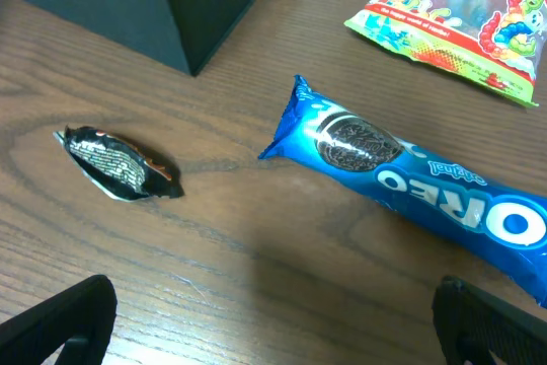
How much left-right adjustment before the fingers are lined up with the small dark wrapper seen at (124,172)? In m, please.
left: 0.087 m
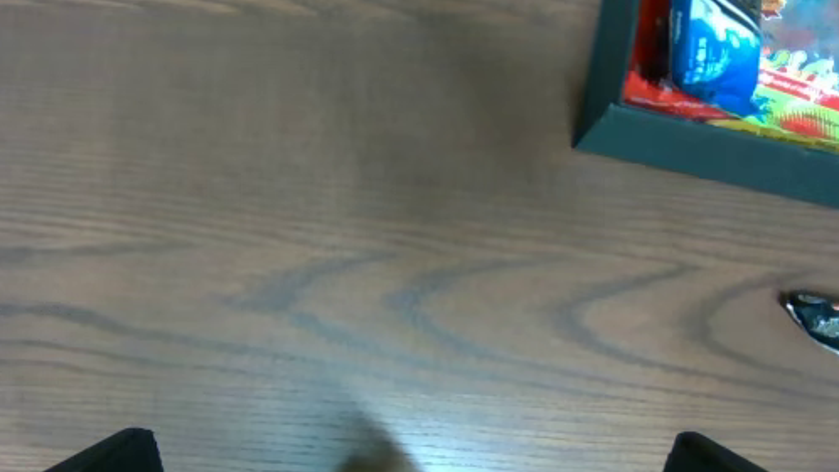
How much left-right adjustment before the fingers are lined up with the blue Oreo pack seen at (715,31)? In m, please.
right: 0.183 m
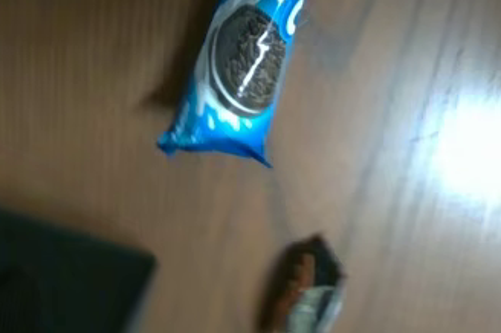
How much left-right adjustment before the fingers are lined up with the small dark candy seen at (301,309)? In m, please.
right: 0.010 m
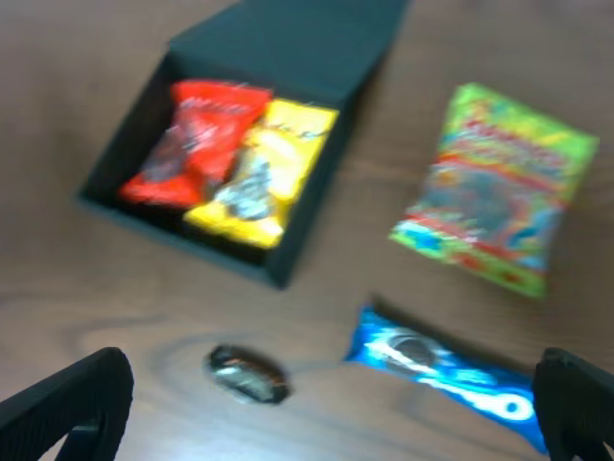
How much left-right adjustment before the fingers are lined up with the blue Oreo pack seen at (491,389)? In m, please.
right: 0.128 m
